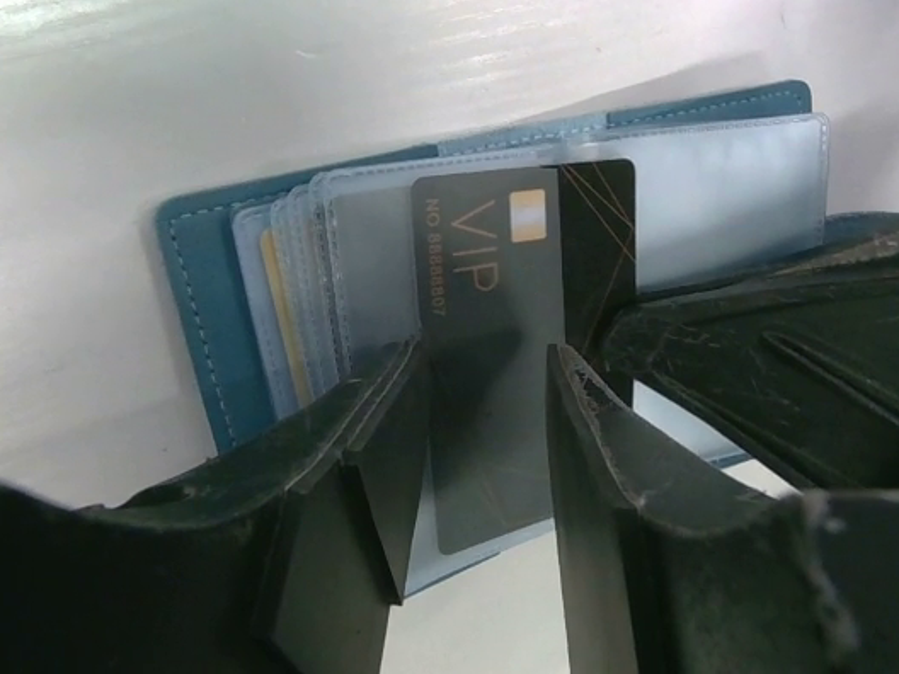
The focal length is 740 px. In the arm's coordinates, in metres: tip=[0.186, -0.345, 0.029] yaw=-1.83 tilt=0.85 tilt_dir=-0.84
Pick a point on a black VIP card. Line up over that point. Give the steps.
Black VIP card: pixel (521, 230)
Going straight down, the gripper lands at: (451, 340)
Error right in the image ≈ 0.016 m
Error up in the image ≈ 0.023 m
Image right, in the arm's axes = (cos(yaw), sin(yaw)) = (cos(-1.83), sin(-1.83)) = (-0.256, -0.967)
Image up, in the arm's axes = (-sin(yaw), cos(yaw)) = (0.967, -0.256)
Move = error right * image right + error up * image up = 0.016 * (-0.256, -0.967) + 0.023 * (0.967, -0.256) = (0.018, -0.021) m
Goal = tip + move = (0.186, -0.345) + (0.018, -0.021) = (0.204, -0.366) m
Distance to move = sqrt(0.018^2 + (-0.021)^2) = 0.028 m
Lined up already (within 0.02 m)? 0.028 >= 0.02, so no
